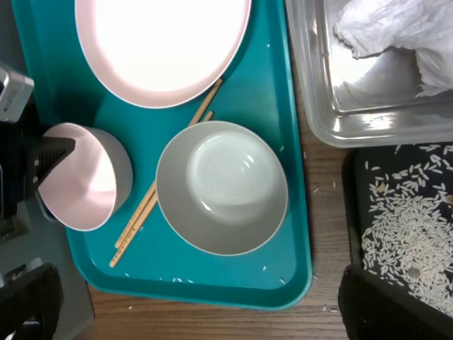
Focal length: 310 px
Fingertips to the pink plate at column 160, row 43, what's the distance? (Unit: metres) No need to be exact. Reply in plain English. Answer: The gap between the jaw tips and the pink plate at column 160, row 43 is about 0.27 m.
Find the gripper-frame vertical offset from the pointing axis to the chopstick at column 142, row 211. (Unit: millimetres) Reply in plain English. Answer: The gripper's vertical error to the chopstick at column 142, row 211, expressed in its own frame, is 121 mm down.
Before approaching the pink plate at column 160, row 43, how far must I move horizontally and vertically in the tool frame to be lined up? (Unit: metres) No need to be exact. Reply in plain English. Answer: In the tool frame, pointing the fingers straight at the pink plate at column 160, row 43 calls for a shift of 0.04 m left and 0.06 m up.
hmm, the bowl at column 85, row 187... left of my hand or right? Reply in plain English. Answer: Compared with the jaws, the bowl at column 85, row 187 is off to the left.
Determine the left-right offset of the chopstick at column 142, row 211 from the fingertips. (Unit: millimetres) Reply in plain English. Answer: The arm's lateral step to align the jaws with the chopstick at column 142, row 211 is 68 mm left.
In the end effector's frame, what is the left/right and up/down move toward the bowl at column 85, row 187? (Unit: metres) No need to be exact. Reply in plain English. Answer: Aligning the claw with the bowl at column 85, row 187 in the gripper frame takes 0.14 m left and 0.11 m down.
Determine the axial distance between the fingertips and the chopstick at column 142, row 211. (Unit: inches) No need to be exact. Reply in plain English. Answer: Only counting the approach direction, the chopstick at column 142, row 211 is forward of the fingertip plane by 9 in.
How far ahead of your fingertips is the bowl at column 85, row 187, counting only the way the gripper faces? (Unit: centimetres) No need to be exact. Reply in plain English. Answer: The approach-axis offset between the TCP and the bowl at column 85, row 187 is 26 cm.
